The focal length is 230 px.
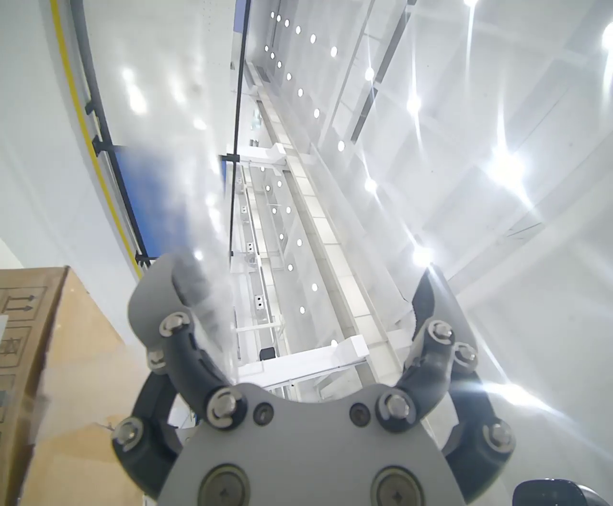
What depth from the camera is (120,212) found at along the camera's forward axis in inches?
90.01

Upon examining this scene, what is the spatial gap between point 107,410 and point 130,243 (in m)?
2.956

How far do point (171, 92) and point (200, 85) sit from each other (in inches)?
9.11

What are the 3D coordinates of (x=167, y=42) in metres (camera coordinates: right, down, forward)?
(-1.019, -1.477, 1.486)

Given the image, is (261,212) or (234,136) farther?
(261,212)

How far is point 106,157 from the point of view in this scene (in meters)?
1.958

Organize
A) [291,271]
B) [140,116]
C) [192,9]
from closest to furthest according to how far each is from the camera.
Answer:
[192,9] → [140,116] → [291,271]

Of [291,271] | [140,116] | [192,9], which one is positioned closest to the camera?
[192,9]

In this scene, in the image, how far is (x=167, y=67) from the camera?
159.5cm

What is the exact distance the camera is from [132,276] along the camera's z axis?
258.7 cm

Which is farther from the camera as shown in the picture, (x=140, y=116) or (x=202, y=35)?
(x=140, y=116)

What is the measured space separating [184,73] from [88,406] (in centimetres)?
223.0

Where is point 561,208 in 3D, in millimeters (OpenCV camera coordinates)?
(3517, -634, 2956)

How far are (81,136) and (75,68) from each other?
45.5 centimetres

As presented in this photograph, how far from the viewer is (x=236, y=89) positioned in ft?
6.585

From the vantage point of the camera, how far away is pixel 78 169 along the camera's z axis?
5.132ft

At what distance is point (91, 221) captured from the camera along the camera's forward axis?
1.739 m

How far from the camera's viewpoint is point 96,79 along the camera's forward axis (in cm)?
151.3

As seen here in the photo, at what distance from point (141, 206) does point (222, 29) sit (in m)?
1.827

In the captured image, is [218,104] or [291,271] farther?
[291,271]

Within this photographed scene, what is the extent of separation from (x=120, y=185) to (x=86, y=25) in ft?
4.133

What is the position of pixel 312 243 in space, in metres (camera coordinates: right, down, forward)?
(0.043, -0.374, 8.994)

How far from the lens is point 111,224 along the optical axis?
2079mm
